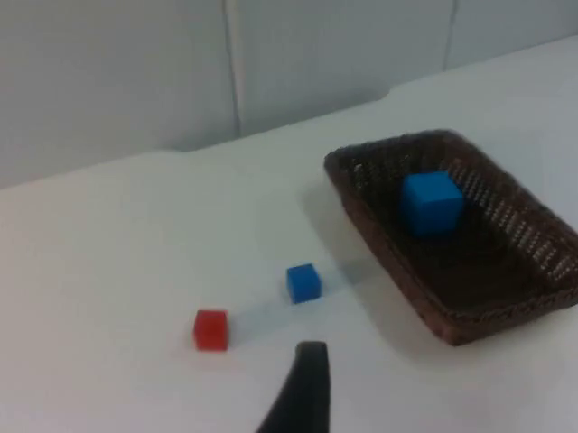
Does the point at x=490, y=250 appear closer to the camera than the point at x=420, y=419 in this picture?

No

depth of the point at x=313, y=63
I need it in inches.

33.2 inches

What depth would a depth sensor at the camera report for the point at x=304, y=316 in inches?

22.1 inches

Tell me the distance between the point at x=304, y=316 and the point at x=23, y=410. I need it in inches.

10.5 inches

